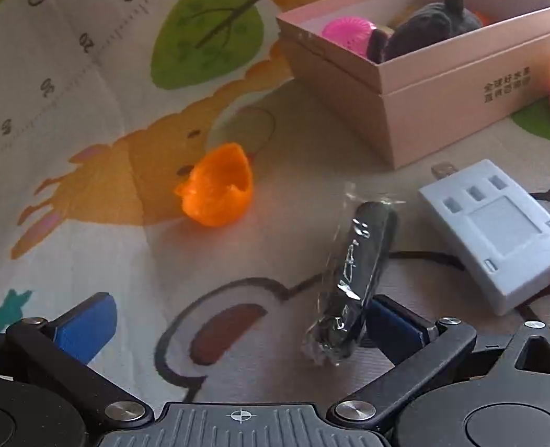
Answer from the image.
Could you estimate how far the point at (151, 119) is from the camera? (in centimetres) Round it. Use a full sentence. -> The point at (151, 119) is at a depth of 42 cm.
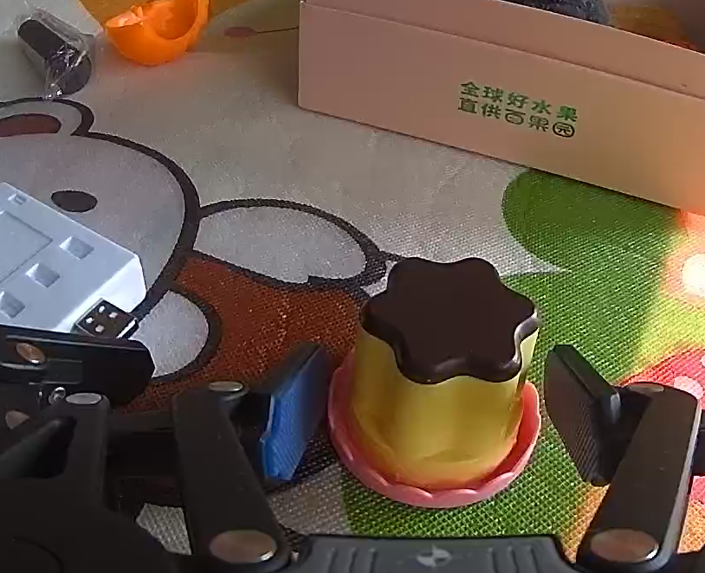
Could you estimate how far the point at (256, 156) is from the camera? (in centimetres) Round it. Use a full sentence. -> The point at (256, 156) is at a depth of 26 cm.
